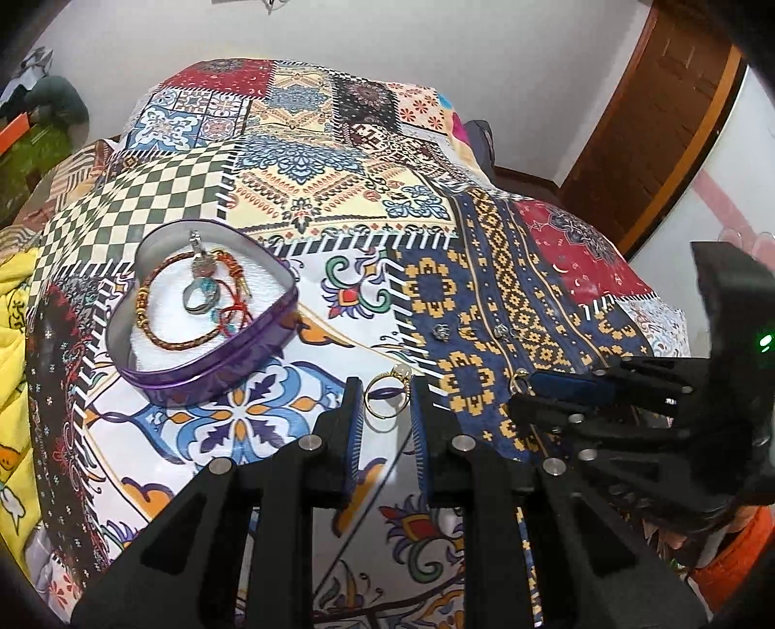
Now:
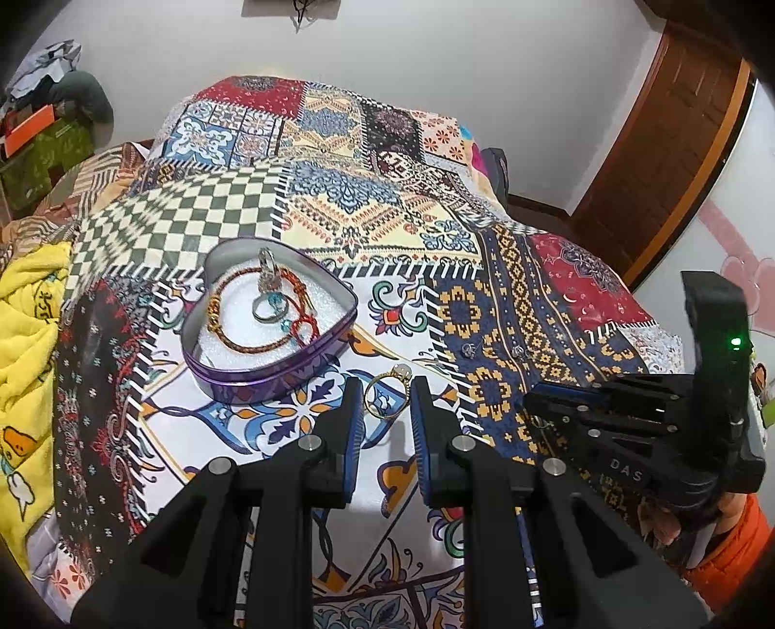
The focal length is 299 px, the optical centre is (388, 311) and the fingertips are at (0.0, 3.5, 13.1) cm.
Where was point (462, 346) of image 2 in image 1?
[434, 327]
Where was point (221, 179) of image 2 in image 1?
[170, 162]
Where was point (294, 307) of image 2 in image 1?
[228, 292]
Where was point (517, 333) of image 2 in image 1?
[500, 309]
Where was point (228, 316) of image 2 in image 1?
[158, 309]
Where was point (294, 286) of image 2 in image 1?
[229, 269]
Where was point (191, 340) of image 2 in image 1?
[121, 339]
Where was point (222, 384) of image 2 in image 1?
[150, 388]
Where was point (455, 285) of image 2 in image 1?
[423, 257]
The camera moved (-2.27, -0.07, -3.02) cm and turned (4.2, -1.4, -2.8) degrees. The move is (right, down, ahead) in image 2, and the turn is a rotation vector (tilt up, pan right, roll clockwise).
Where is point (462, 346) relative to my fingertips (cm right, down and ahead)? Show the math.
Match in image 1: (434, 327)
Lens distortion: too large to triangulate
Depth ≈ 21.7 cm
Right of the camera = (x - centre x) × depth / focal length = (462 - 388) × 21.7 / 299 = 5.4 cm
Down from the camera = (y - centre y) × depth / focal length = (346 - 311) × 21.7 / 299 = 2.5 cm
From the fingertips = (right, down, depth) - fingertips = (5.4, 2.5, 21.7) - (0.0, 3.5, 13.1) = (5.4, -1.0, 8.6) cm
Between the fingers? no
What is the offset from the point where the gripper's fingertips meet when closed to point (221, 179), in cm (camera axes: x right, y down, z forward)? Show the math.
Match in image 1: (170, 162)
Lens distortion: too large to triangulate
Depth ≈ 22.3 cm
Right of the camera ≈ -15.4 cm
Down from the camera ≈ -12.2 cm
From the fingertips = (right, down, depth) - fingertips = (-15.4, -12.2, 22.3) - (0.0, 3.5, 13.1) = (-15.4, -15.7, 9.2) cm
Between the fingers? no
